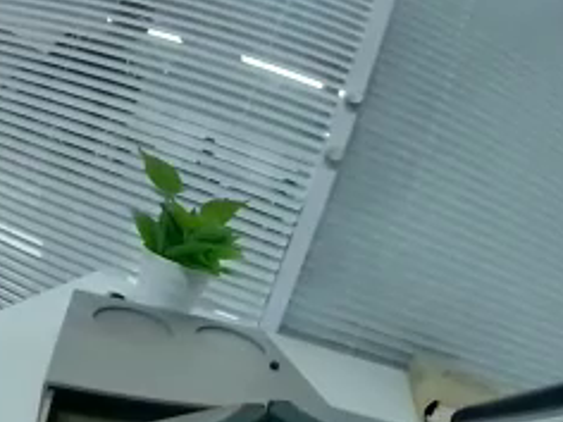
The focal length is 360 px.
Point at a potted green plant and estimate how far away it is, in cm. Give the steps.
Pixel: (187, 244)
Opposite edges: (137, 228), (237, 240)
Size in the image = √((237 − 137)² + (240 − 228)²) = 101 px
Actual size ≈ 14.0 cm
Depth = focal length × actual size ÷ size in the image = 360 × 14.0 ÷ 101 = 49.9 cm
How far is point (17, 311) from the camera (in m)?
0.357
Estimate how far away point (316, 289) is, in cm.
64.2
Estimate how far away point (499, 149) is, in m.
0.622
